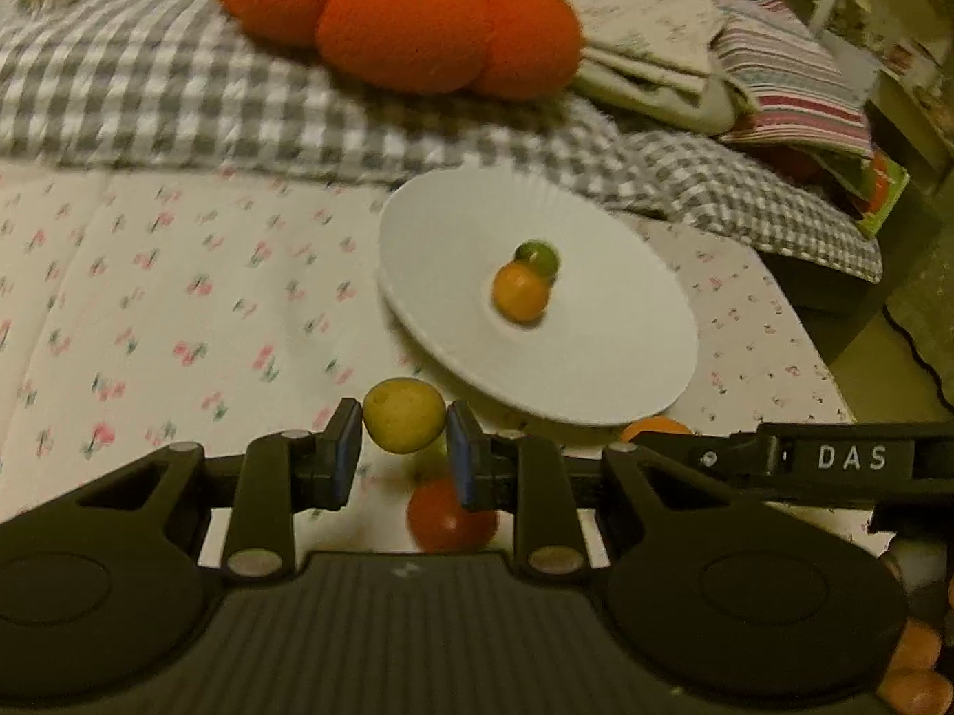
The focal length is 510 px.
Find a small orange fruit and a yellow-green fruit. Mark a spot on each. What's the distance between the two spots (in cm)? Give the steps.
Small orange fruit: pixel (520, 292), depth: about 29.7 cm
Yellow-green fruit: pixel (402, 411), depth: about 15.5 cm
Gap in the image plane: about 7.8 cm
Depth gap = 29.7 - 15.5 = 14.2 cm
Total distance = sqrt(gap in the image plane^2 + depth gap^2) = sqrt(7.8^2 + 14.2^2) = 16.2 cm
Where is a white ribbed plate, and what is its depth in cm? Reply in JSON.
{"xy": [612, 351], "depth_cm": 30.0}
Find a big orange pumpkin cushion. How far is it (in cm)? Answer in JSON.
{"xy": [402, 19], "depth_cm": 32.8}
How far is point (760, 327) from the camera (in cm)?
38.0
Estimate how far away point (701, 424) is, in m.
0.29
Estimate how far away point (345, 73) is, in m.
0.39
